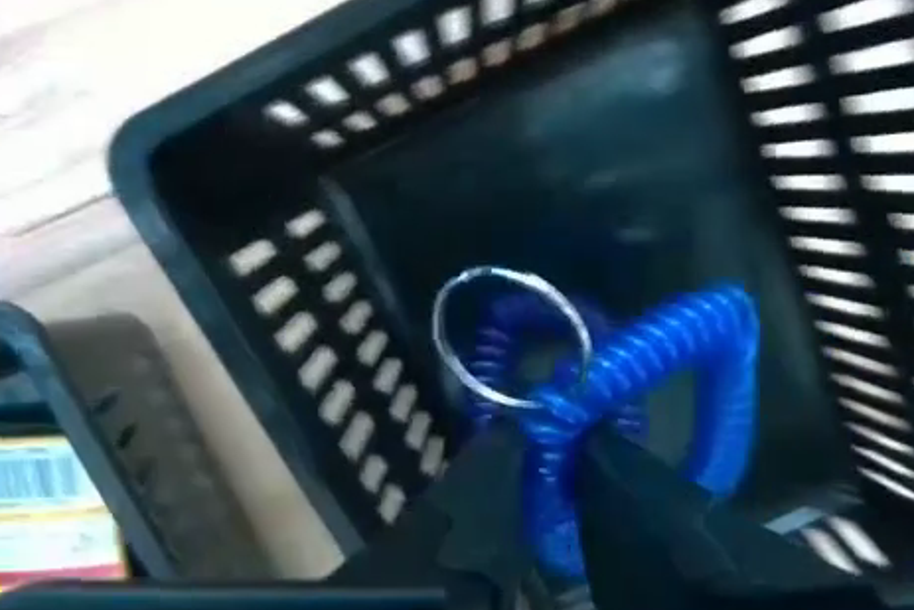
### Relative to the gripper, how far over to the left or right is the blue coil at (697, 334) in inches? Positive means right.
1

